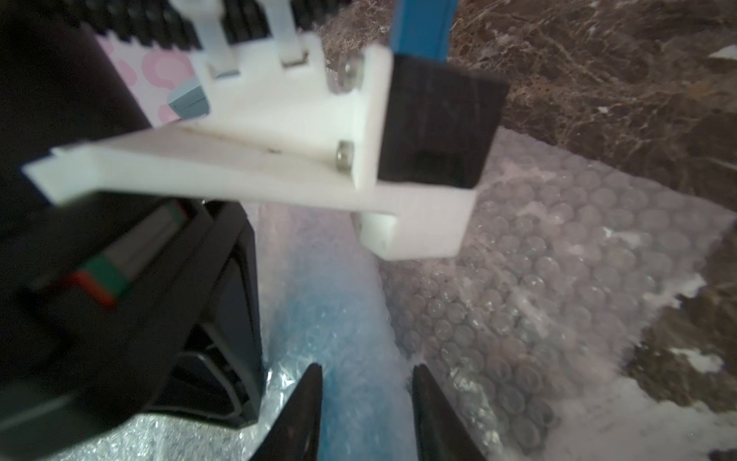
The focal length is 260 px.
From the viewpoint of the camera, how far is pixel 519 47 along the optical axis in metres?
0.181

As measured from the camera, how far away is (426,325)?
0.142m

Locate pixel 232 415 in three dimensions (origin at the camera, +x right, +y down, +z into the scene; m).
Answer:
(-0.052, 0.067, 0.101)

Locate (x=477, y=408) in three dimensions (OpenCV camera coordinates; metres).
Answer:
(0.052, 0.076, 0.119)

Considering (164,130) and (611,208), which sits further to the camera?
(611,208)

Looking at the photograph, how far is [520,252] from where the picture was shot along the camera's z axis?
5.27 inches

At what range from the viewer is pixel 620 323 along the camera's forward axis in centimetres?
10.7

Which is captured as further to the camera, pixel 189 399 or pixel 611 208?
pixel 611 208

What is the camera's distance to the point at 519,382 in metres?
0.115

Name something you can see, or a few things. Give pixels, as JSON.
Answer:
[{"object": "blue bottle", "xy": [355, 359]}]

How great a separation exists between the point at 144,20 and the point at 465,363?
0.508 feet

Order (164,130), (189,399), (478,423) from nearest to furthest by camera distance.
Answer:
(164,130) < (189,399) < (478,423)

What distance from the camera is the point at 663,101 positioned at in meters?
0.129

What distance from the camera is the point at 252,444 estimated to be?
0.164 meters

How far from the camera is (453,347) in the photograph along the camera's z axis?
0.434ft

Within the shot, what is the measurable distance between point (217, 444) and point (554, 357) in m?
0.213

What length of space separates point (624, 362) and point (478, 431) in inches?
2.54

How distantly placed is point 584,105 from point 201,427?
32.0 cm
